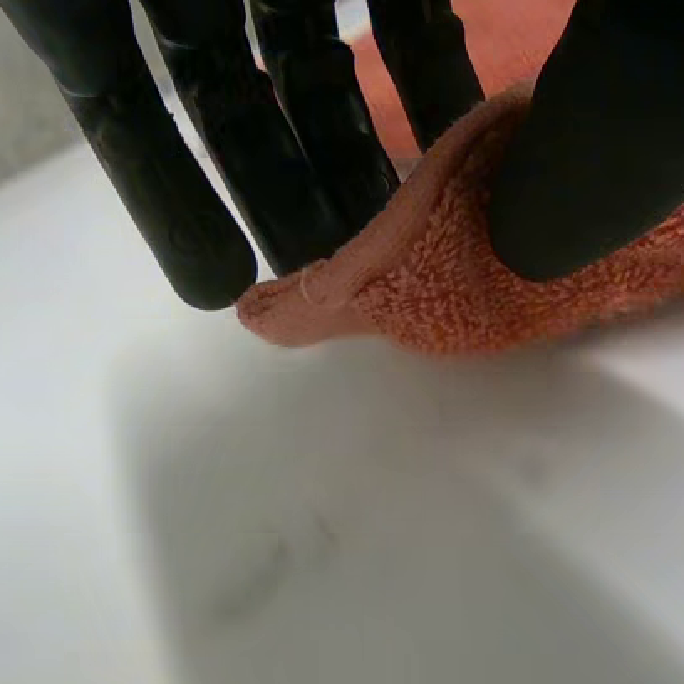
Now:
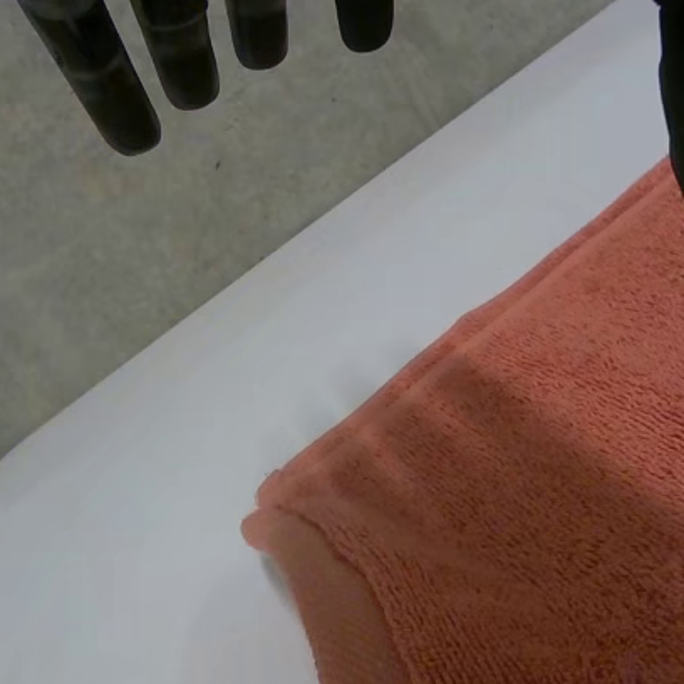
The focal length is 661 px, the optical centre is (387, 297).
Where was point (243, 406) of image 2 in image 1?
[68, 237]
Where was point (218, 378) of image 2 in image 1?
[42, 219]
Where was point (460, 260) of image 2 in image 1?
hidden
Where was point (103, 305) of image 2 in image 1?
out of view
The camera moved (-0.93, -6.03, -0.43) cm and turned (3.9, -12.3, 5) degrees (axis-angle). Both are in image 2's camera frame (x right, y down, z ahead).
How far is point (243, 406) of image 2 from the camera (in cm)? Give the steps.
Same point in image 1: (68, 237)
Lens distortion: small
Corrected for the turn = (68, 237) rotated by (-3.9, 12.3, -5) degrees = (227, 305)
Parallax in y = 305 - 406 = -101 px
Pixels from centre = 305 - 297 = 8 px
Depth = (focal length * move down - pixels from centre * move ahead) / parallax = (661 * (-6.03) - 8 * (-0.43)) / (-101) = (-3985.83 - (-3.44)) / (-101) = -3982.39 / (-101) = 39.4 cm
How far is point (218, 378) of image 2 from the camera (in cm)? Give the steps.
Same point in image 1: (42, 219)
Lens distortion: small
Corrected for the turn = (42, 219) rotated by (-3.9, 12.3, -5) degrees = (205, 291)
Parallax in y = 291 - 378 = -87 px
Pixels from centre = 291 - 297 = -6 px
Depth = (focal length * move down - pixels from centre * move ahead) / parallax = (661 * (-6.03) - (-6) * (-0.43)) / (-87) = (-3985.83 - 2.58) / (-87) = -3988.41 / (-87) = 45.8 cm
